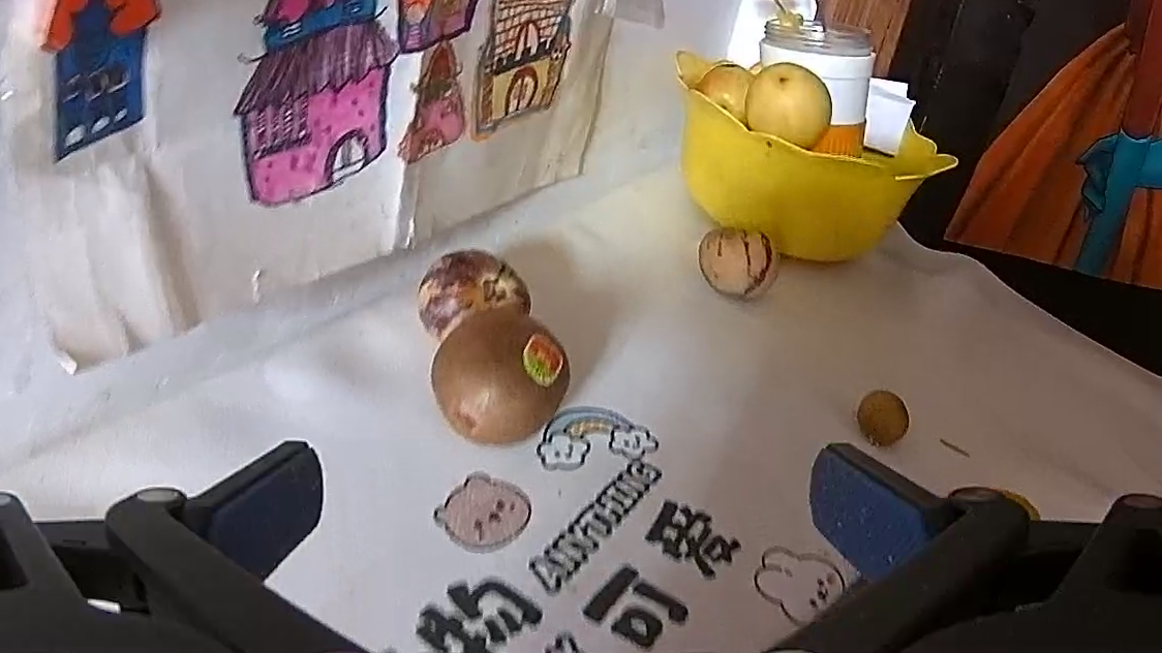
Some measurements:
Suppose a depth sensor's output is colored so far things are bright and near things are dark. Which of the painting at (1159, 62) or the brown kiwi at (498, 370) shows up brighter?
the painting
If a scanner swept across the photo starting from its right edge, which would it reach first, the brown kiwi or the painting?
the painting
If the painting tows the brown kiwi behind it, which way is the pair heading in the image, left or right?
right
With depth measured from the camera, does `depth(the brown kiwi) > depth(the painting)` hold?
no
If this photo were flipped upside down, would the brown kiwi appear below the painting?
no
